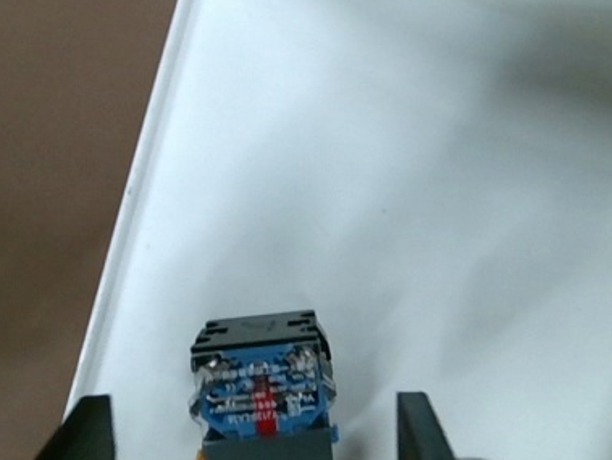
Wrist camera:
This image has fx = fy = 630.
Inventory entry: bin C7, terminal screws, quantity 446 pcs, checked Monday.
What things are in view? A small black and blue electrical component with a red label, a white surface with a raised edge, a brown area and dark gripper fingers.
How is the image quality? The image is soft and slightly blurry, with faint shadows on the white surface.
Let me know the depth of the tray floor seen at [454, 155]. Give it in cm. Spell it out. Nineteen centimetres
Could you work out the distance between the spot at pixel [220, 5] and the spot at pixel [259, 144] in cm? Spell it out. Four centimetres
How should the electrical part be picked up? Gently, by its sides
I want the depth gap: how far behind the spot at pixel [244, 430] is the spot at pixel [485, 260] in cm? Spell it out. Four centimetres
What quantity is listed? 446 pcs
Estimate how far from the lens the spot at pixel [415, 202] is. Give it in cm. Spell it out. Nineteen centimetres
